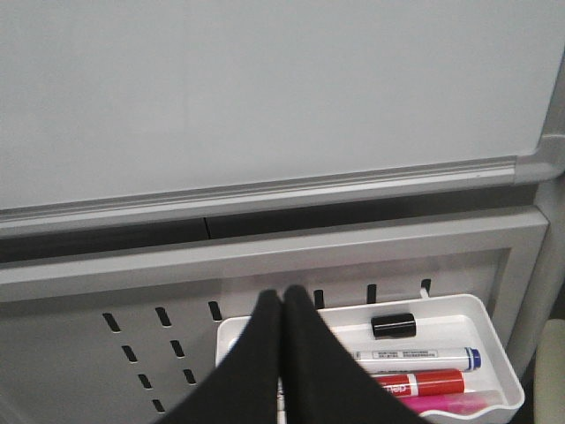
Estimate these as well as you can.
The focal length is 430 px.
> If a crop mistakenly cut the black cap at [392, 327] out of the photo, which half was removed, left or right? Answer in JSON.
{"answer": "right"}
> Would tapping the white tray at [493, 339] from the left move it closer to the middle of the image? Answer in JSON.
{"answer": "no"}
